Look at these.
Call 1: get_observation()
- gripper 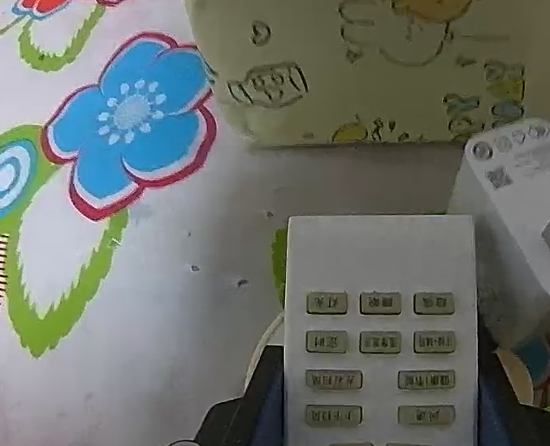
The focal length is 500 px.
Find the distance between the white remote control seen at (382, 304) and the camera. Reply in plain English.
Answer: The z-distance from the camera to the white remote control seen at (382, 304) is 106 mm.
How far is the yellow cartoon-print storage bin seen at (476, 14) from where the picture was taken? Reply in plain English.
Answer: Measured from the camera, the yellow cartoon-print storage bin seen at (476, 14) is 110 mm away.
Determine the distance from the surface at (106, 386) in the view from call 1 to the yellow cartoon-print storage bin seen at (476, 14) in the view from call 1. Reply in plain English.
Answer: Between the surface at (106, 386) in the view from call 1 and the yellow cartoon-print storage bin seen at (476, 14) in the view from call 1, the distance is 157 mm.
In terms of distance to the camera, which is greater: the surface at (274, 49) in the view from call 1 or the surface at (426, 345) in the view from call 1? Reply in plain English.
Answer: Of the surface at (274, 49) in the view from call 1 and the surface at (426, 345) in the view from call 1, the camera is farther from the surface at (274, 49) in the view from call 1.
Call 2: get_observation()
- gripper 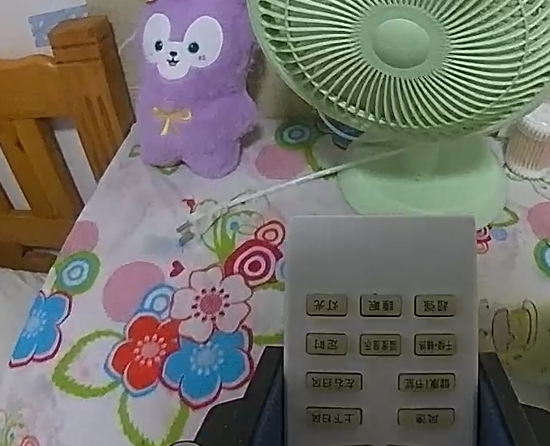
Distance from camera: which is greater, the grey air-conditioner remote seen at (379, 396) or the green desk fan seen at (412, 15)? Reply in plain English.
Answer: Depth comparison of the grey air-conditioner remote seen at (379, 396) and the green desk fan seen at (412, 15): the farther is the green desk fan.
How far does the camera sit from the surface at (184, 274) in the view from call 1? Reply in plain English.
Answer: The surface at (184, 274) in the view from call 1 is at a depth of 166 mm.
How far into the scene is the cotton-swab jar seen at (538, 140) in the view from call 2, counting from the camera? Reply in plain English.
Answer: The cotton-swab jar seen at (538, 140) in the view from call 2 sits 453 mm from the camera.
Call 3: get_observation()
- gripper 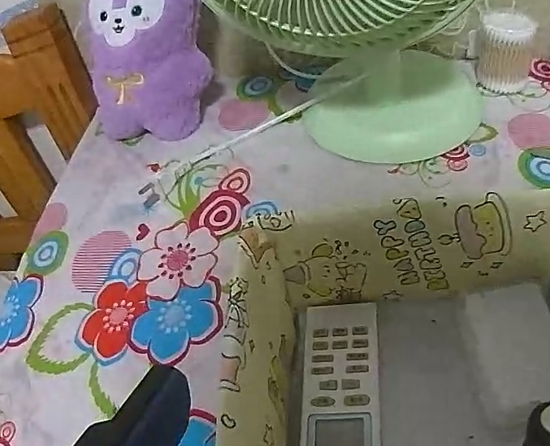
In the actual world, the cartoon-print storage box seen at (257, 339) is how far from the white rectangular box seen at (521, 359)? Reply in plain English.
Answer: The 3D distance between the cartoon-print storage box seen at (257, 339) and the white rectangular box seen at (521, 359) comes to 143 mm.
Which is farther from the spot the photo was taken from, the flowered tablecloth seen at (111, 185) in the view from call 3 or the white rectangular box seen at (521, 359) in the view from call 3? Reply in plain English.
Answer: From the camera's viewpoint, the farther of the flowered tablecloth seen at (111, 185) in the view from call 3 and the white rectangular box seen at (521, 359) in the view from call 3 is the flowered tablecloth.
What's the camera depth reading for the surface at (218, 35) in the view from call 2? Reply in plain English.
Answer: The camera sees the surface at (218, 35) in the view from call 2 at a depth of 452 mm.
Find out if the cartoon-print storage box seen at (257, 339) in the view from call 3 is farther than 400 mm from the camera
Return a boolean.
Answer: false
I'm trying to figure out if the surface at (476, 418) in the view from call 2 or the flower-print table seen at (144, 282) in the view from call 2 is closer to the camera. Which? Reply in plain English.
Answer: Of the two, the surface at (476, 418) in the view from call 2 and the flower-print table seen at (144, 282) in the view from call 2, the one nearest the camera is the surface at (476, 418) in the view from call 2.
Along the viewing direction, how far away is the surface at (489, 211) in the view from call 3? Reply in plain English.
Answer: The estimated depth of the surface at (489, 211) in the view from call 3 from the camera is 250 mm.
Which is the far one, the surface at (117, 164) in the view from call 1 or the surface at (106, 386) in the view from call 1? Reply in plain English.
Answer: Of the pair the surface at (117, 164) in the view from call 1 and the surface at (106, 386) in the view from call 1, the one farther out is the surface at (117, 164) in the view from call 1.
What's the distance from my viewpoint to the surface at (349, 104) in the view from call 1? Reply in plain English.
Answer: The z-distance from the camera to the surface at (349, 104) in the view from call 1 is 151 mm.
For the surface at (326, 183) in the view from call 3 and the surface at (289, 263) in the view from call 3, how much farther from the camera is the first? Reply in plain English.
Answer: The depth gap between the surface at (289, 263) in the view from call 3 and the farther surface at (326, 183) in the view from call 3 is 129 mm.
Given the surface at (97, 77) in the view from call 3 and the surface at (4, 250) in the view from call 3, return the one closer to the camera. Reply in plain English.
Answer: When the surface at (97, 77) in the view from call 3 and the surface at (4, 250) in the view from call 3 are compared by distance to the camera, the closer is the surface at (97, 77) in the view from call 3.
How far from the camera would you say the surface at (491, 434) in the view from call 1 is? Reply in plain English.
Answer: As far as I can tell, the surface at (491, 434) in the view from call 1 is 85 mm from the camera.
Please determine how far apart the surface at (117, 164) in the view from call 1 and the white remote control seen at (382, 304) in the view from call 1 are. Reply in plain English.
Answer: From the surface at (117, 164) in the view from call 1 to the white remote control seen at (382, 304) in the view from call 1 it is 129 mm.
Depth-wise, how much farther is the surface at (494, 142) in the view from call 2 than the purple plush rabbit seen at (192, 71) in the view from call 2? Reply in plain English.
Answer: The front-to-back separation from the purple plush rabbit seen at (192, 71) in the view from call 2 back to the surface at (494, 142) in the view from call 2 is 72 mm.
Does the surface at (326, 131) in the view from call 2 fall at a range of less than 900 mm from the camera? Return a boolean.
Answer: true
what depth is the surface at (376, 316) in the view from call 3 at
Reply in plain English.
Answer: The surface at (376, 316) in the view from call 3 is at a depth of 308 mm.
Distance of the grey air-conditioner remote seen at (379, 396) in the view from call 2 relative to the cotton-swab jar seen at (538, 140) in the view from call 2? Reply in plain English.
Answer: Measured in 3D, the distance from the cotton-swab jar seen at (538, 140) in the view from call 2 to the grey air-conditioner remote seen at (379, 396) in the view from call 2 is 445 mm.
